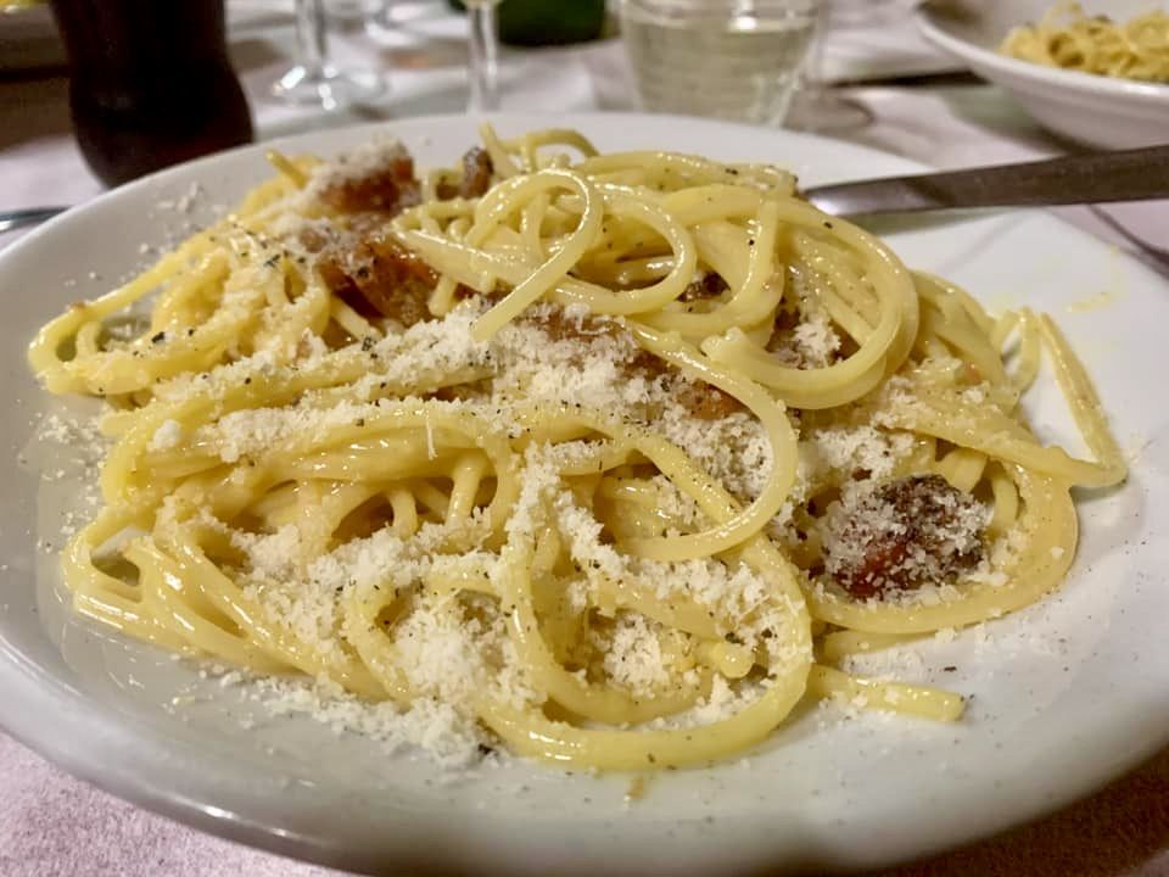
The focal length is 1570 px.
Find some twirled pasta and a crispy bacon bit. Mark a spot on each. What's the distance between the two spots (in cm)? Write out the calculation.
Twirled pasta: at (555, 465), depth ≈ 26.1 cm
Crispy bacon bit: at (902, 536), depth ≈ 25.6 cm
Gap in the image plane ≈ 5.8 cm
Depth gap = 26.1 - 25.6 = 0.5 cm
Straight-line distance = sqrt(gap in the image plane^2 + depth gap^2) = sqrt(5.8^2 + 0.5^2) = 5.8 cm
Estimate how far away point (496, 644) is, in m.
0.24
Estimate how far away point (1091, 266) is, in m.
0.31
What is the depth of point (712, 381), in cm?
26.6
